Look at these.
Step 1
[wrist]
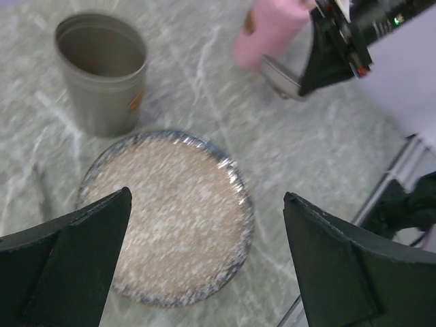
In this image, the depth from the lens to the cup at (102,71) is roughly 42.4 cm.
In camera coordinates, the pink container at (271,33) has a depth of 49.3 cm.
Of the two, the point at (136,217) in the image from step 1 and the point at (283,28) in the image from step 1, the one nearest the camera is the point at (136,217) in the image from step 1.
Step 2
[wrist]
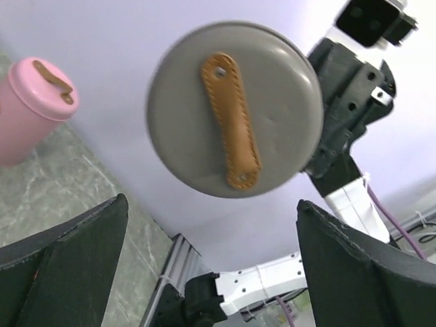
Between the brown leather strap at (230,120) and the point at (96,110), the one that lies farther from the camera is the point at (96,110).
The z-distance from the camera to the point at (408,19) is 25.9 cm.
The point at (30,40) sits 77.2 cm from the camera.
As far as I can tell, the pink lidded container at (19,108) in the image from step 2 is 48.5 cm from the camera.
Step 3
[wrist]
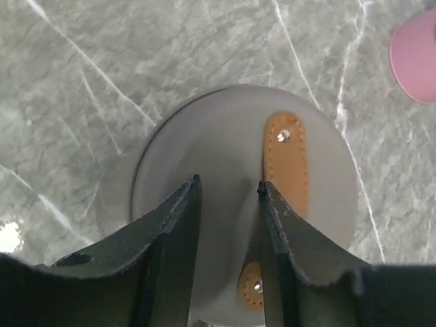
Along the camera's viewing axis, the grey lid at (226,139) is 16.2 cm out.
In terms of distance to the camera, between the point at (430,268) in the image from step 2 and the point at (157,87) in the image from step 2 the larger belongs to the point at (157,87) in the image from step 2.
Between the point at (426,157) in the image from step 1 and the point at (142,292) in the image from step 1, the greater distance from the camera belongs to the point at (426,157) in the image from step 1.
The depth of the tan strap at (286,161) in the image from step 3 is 16.5 cm.
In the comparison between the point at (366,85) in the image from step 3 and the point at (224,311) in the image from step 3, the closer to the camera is the point at (224,311) in the image from step 3.
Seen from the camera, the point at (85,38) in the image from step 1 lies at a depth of 35.1 cm.
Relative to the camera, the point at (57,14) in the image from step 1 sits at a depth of 48.1 cm.
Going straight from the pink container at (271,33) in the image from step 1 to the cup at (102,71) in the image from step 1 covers 30.8 cm.
